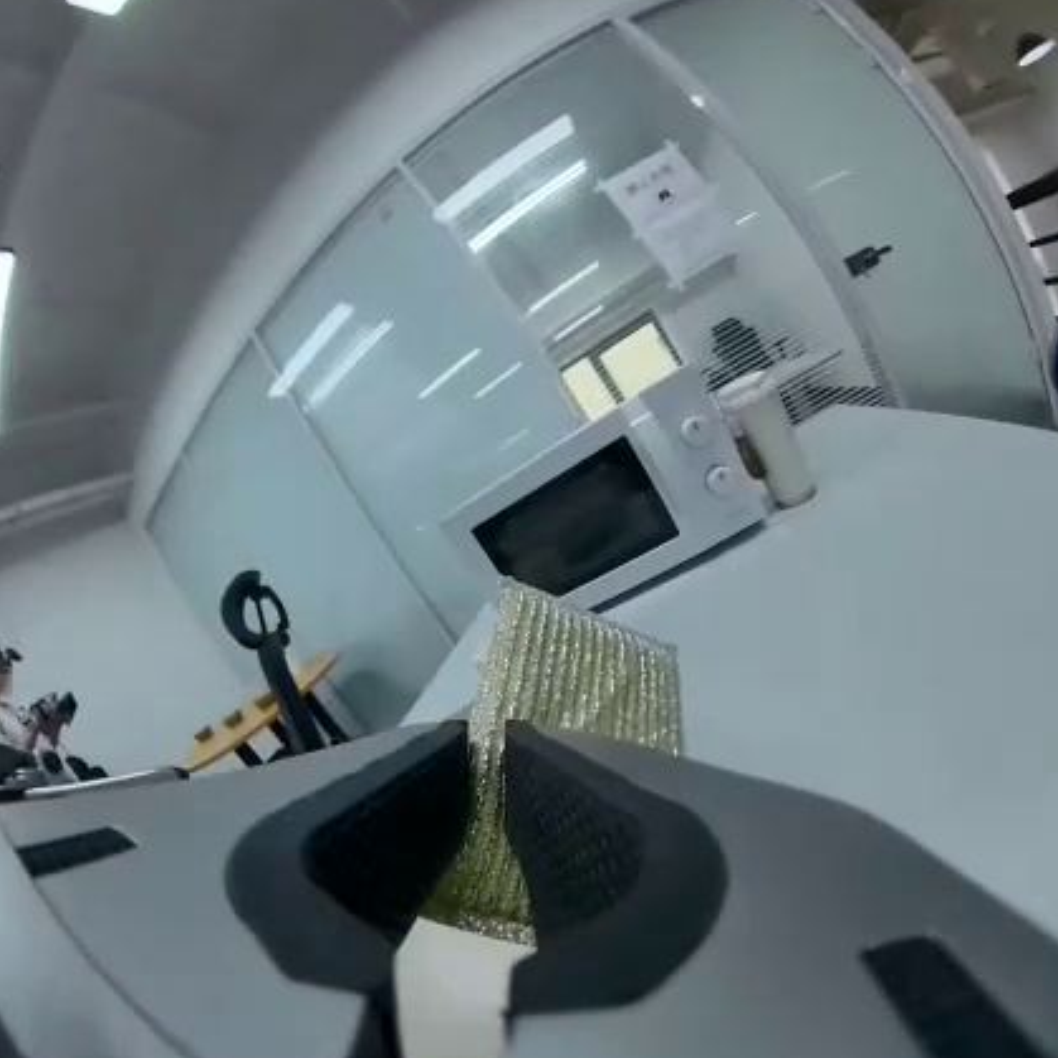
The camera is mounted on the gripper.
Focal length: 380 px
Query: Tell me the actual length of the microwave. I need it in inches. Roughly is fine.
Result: Approx. 15 inches
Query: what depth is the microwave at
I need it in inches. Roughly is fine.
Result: Approx. 19 inches
